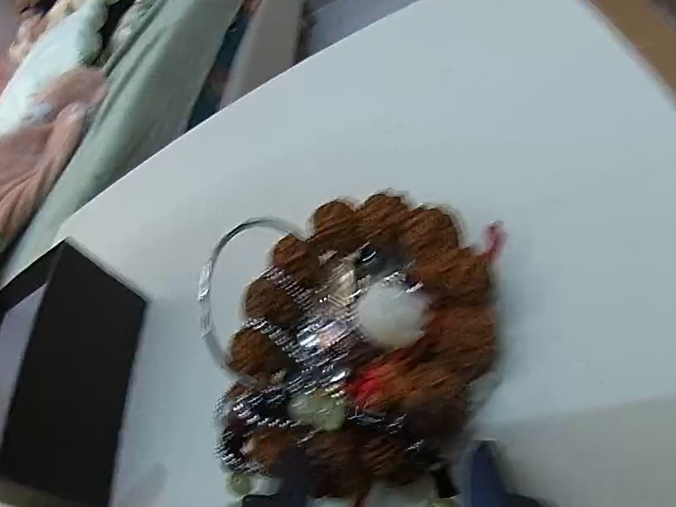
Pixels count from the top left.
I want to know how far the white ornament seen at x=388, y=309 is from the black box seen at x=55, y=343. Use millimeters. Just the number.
159
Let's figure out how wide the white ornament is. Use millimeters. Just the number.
18
